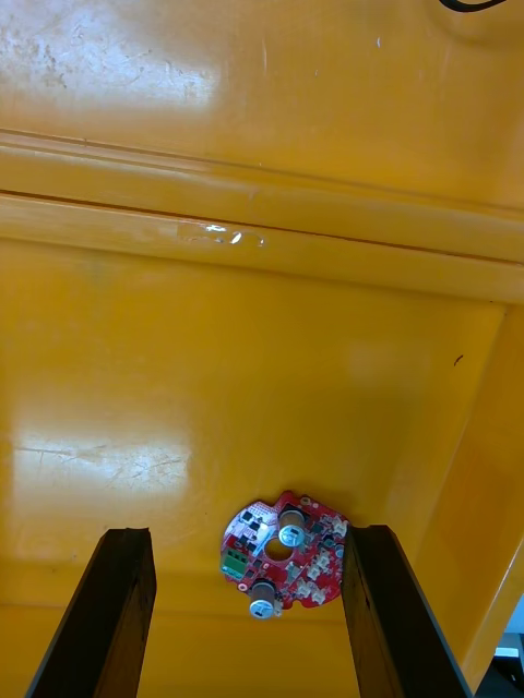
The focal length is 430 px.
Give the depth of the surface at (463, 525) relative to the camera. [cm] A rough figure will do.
26 cm
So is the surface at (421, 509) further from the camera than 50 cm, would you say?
no
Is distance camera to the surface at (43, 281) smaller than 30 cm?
yes
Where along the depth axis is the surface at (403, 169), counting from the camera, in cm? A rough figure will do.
21 cm
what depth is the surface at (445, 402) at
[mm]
257 mm
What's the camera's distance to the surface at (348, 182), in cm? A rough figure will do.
21 cm
